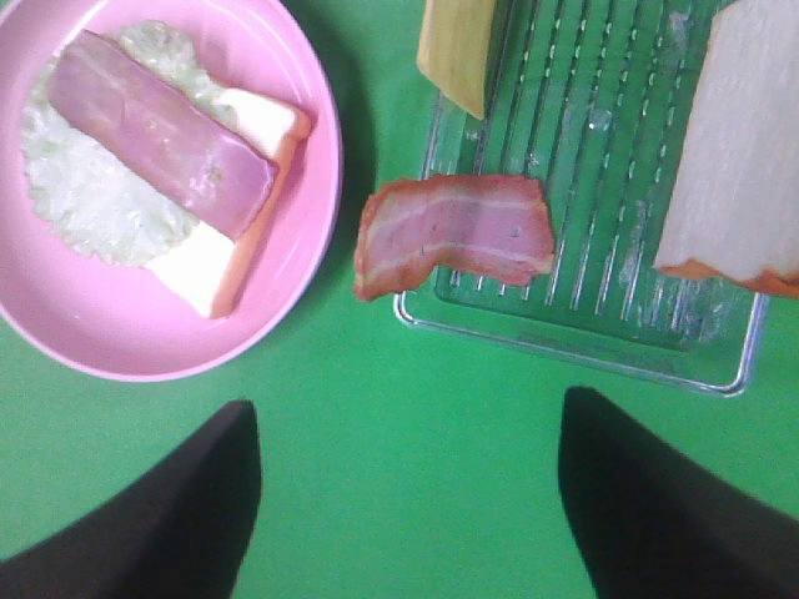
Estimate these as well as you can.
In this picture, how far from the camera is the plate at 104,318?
32.6 cm
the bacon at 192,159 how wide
4.3 cm
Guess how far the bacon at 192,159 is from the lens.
28.6 cm
